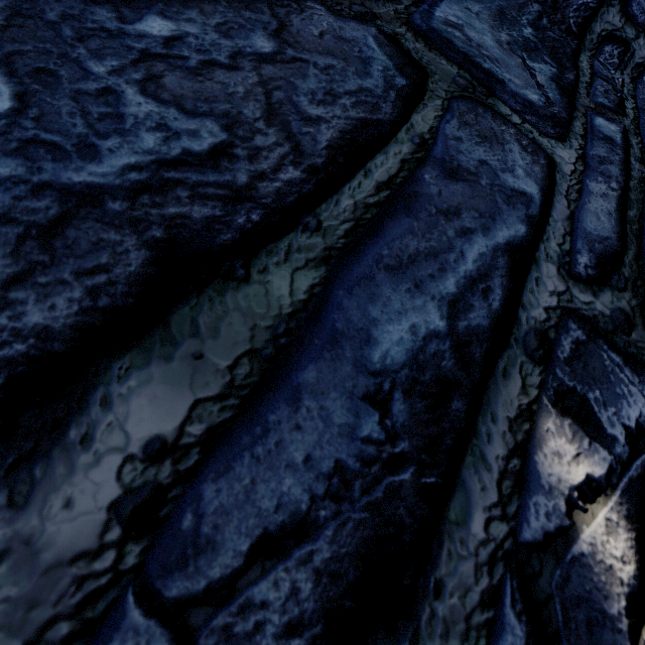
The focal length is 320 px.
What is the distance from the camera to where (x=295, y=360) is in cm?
46

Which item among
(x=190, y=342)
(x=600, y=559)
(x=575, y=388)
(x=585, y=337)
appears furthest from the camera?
(x=585, y=337)

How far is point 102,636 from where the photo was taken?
304 millimetres

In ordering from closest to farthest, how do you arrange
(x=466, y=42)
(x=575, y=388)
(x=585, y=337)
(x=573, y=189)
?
(x=575, y=388)
(x=585, y=337)
(x=573, y=189)
(x=466, y=42)

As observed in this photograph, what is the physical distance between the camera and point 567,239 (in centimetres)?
75

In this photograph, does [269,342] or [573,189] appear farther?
[573,189]

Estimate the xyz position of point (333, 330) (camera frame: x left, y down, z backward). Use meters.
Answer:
(-0.02, 0.01, -0.50)

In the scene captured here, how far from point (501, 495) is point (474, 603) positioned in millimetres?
137

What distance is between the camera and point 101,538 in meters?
0.33

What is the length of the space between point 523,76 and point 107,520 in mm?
1518

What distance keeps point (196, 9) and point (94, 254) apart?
0.68 m

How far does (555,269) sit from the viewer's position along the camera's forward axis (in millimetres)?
698

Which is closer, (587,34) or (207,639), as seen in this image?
(207,639)

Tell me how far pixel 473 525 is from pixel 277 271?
46 cm

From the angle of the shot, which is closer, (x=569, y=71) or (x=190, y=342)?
(x=190, y=342)

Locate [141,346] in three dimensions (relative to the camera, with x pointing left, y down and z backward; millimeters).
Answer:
(234, 31, -417)

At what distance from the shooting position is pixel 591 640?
16.4 inches

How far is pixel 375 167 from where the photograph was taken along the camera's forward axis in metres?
0.68

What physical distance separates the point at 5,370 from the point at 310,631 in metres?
0.45

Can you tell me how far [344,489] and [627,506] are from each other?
1.54ft

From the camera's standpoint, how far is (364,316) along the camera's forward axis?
52cm

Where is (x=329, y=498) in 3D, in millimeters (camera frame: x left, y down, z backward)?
(-8, 220, -403)

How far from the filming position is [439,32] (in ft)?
3.34
